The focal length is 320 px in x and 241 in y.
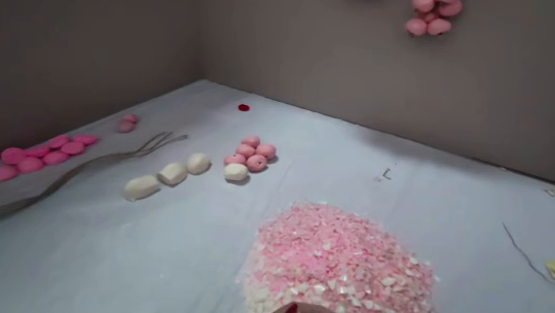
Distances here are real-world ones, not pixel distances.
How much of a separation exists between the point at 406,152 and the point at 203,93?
412mm

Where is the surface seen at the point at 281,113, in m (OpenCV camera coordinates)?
(0.008, -0.110, 0.595)

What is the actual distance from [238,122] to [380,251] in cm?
33.5

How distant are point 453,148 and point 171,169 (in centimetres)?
45.5

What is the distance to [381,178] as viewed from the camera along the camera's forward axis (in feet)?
1.577

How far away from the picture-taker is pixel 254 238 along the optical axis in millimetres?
383

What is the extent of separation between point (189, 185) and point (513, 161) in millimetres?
504

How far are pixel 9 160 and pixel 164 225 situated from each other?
237 mm

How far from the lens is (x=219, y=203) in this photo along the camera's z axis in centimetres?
41.8

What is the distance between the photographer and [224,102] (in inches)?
23.97

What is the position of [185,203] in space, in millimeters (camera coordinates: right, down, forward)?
(-107, 70, 411)

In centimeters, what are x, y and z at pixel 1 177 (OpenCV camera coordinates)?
(-32.7, 2.7, 42.0)

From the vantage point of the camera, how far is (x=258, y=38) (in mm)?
578

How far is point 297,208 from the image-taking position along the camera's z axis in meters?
0.409

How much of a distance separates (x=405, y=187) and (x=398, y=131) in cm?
15.6

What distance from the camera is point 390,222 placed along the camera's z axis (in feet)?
1.371

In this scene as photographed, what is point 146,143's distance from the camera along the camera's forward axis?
1.603 feet

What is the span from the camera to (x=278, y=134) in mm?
540
